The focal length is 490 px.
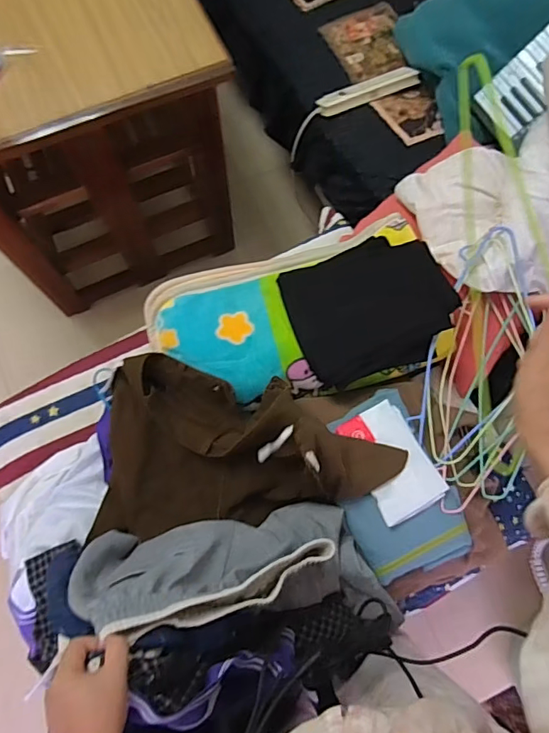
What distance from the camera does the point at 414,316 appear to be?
0.861 m

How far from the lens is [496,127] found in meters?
1.097

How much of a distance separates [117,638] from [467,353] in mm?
762

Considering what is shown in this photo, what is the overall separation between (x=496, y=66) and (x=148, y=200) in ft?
2.961

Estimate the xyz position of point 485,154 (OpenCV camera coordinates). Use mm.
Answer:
(420, -421, 977)

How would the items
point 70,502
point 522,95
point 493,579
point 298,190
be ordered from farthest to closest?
1. point 298,190
2. point 493,579
3. point 522,95
4. point 70,502

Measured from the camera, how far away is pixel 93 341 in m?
1.641

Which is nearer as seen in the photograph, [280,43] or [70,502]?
[70,502]

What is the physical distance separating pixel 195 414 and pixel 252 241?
0.933m

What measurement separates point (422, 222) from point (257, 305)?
14.61 inches

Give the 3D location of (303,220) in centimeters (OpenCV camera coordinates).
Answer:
(9.4, -48.3, 162.1)

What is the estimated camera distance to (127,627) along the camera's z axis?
517mm

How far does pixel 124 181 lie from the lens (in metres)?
1.179

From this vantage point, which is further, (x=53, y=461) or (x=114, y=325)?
(x=114, y=325)

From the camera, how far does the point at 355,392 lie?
927mm

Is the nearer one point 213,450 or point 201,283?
point 213,450

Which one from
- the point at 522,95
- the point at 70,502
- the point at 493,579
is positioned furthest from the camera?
the point at 493,579

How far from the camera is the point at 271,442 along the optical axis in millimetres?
719

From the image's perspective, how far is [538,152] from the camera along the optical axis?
92.2 cm

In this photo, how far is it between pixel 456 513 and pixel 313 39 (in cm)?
118.4

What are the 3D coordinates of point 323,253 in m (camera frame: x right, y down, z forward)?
(0.094, -0.217, 0.943)

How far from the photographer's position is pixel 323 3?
4.301ft

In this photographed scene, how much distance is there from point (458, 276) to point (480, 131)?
44.2 cm
